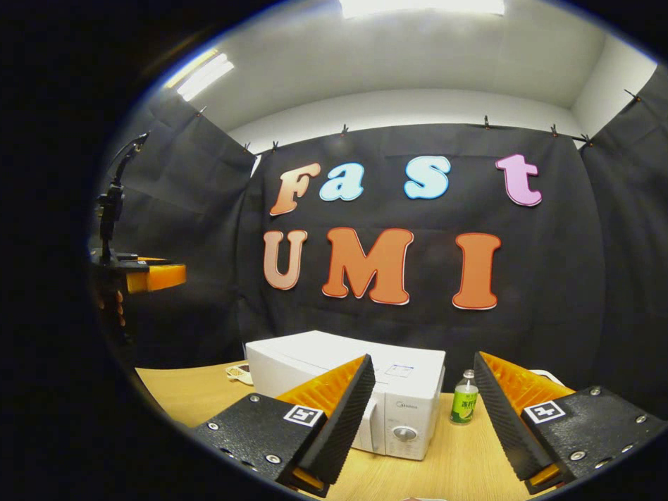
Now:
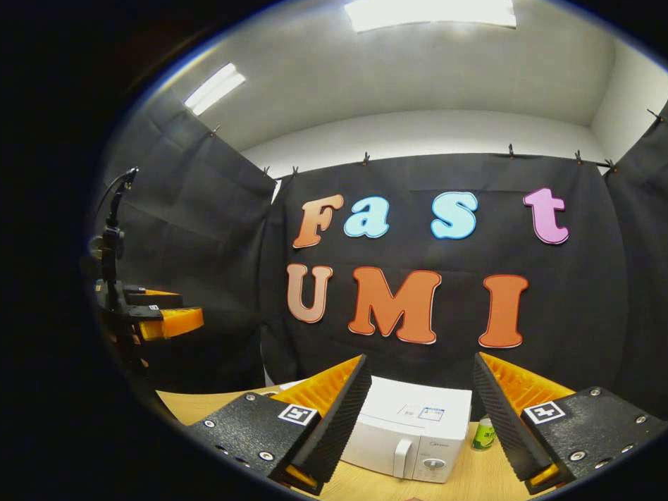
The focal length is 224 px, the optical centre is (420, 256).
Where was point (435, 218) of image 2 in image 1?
[408, 180]
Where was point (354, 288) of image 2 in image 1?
[327, 250]
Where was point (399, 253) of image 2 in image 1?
[372, 213]
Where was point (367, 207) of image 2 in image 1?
[343, 173]
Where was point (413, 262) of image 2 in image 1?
[386, 222]
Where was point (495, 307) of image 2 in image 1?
[468, 266]
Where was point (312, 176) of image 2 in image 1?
[291, 148]
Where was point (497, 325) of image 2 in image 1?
[470, 284]
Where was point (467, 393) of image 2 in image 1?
[439, 353]
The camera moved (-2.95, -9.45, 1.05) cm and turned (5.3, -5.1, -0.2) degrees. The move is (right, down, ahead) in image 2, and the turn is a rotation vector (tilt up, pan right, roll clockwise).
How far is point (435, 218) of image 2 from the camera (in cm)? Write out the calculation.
In image 1: (408, 180)
Lens distortion: too large to triangulate
Depth by eye: about 88.9 cm
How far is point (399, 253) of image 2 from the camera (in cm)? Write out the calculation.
In image 1: (372, 213)
Lens distortion: too large to triangulate
Depth by eye: about 87.2 cm
